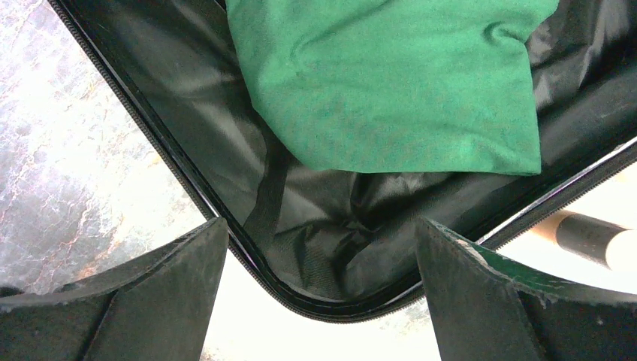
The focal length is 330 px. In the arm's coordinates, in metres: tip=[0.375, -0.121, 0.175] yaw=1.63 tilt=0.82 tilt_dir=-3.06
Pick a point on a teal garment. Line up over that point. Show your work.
Teal garment: pixel (390, 83)
Where the gripper would land: (324, 191)
Gap right in the image ≈ 0.049 m
Gap up in the image ≈ 0.083 m
Image right, in the arm's axes = (cos(yaw), sin(yaw)) = (cos(1.63), sin(1.63)) = (-0.059, 0.998)
Image up, in the arm's axes = (-sin(yaw), cos(yaw)) = (-0.998, -0.059)
Move = gap right × image right + gap up × image up = 0.049 × (-0.059, 0.998) + 0.083 × (-0.998, -0.059) = (-0.086, 0.044) m
New position = tip + move = (0.375, -0.121) + (-0.086, 0.044) = (0.289, -0.077) m
Length of the move = √((-0.086)² + 0.044²) = 0.097 m
Lined up to begin with (within 0.02 m)? 0.097 ≥ 0.02, so no
